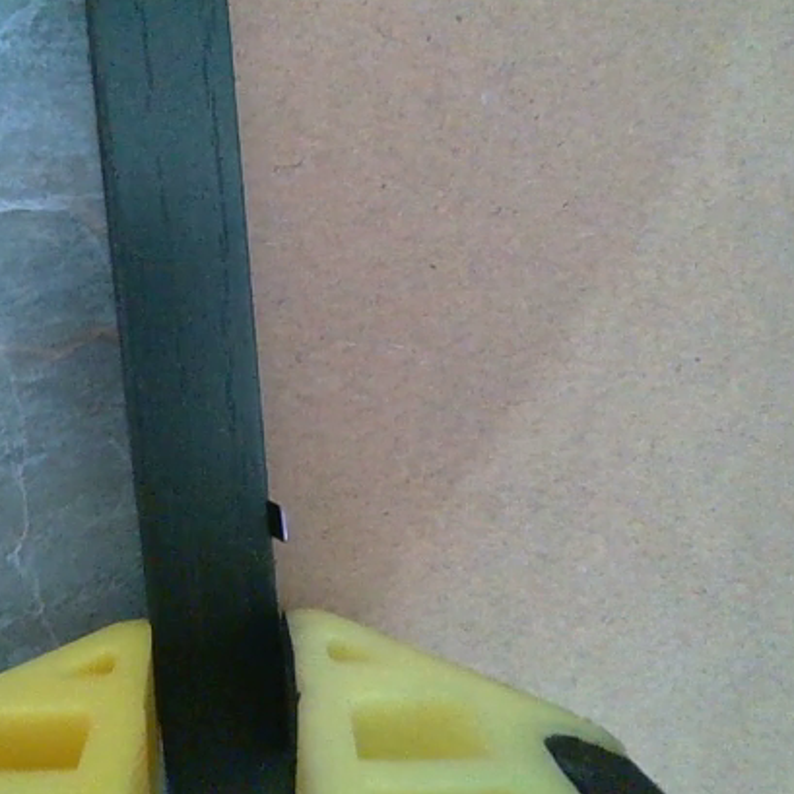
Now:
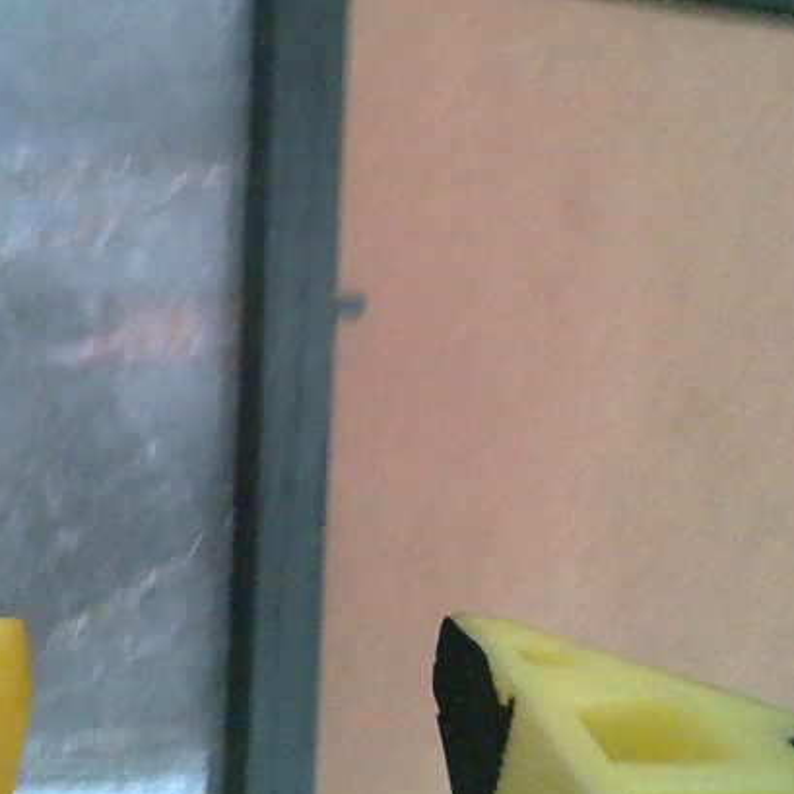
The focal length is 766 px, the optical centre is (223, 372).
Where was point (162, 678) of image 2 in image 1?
[17, 96]
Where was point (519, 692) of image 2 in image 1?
on the gripper
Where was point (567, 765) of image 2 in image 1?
on the gripper
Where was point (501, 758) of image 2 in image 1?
on the gripper
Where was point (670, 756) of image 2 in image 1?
on the gripper
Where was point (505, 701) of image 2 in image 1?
on the gripper
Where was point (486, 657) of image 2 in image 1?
on the gripper
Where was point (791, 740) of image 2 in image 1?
on the gripper
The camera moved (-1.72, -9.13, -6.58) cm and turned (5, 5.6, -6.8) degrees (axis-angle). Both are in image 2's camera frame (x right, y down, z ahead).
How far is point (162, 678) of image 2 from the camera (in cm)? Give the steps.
Match in image 1: (17, 96)
Lens distortion: small
With the camera's turn undone = (17, 96) rotated by (-5, -5.6, 6.8) degrees = (-28, 136)
Parallax in y = 136 - 678 = -542 px
Pixels from centre = 136 - 372 = -236 px
Depth = (focal length * move down - pixels from centre * move ahead) / parallax = (766 * (-9.13) - (-236) * (-6.58)) / (-542) = (-6993.58 - 1552.88) / (-542) = -8546.46 / (-542) = 15.8 cm
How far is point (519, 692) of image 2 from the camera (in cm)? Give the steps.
Match in image 1: it moves with the camera, so can't triangulate
Depth by eye ~ 7.0 cm
